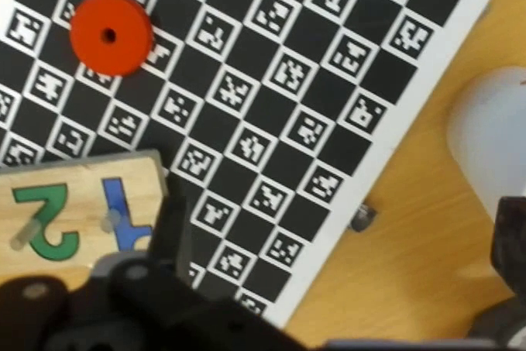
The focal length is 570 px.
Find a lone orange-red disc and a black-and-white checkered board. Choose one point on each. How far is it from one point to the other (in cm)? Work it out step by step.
Lone orange-red disc: at (125, 36), depth ~ 25.4 cm
Black-and-white checkered board: at (273, 13), depth ~ 25.6 cm
Offset in the image plane ~ 6.7 cm
Depth offset = 25.6 - 25.4 = 0.2 cm
Distance = sqrt(offset in the image plane**2 + depth offset**2) = sqrt(6.7**2 + 0.2**2) = 6.7 cm
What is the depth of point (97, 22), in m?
0.253
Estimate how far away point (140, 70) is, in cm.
26.8
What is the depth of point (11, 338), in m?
0.094
